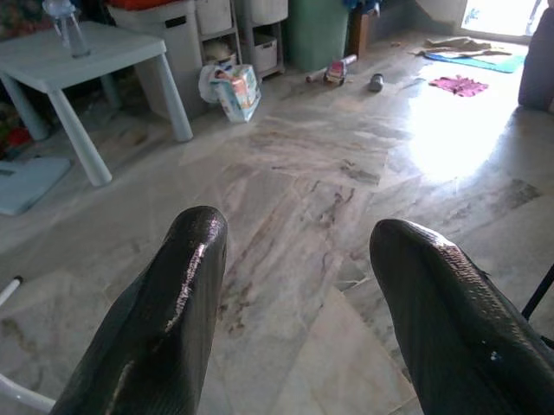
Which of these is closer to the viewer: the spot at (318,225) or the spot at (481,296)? The spot at (481,296).
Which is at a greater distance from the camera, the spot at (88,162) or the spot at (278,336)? The spot at (88,162).
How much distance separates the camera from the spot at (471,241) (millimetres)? 1048 mm.
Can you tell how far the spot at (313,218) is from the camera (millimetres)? 1157 mm.
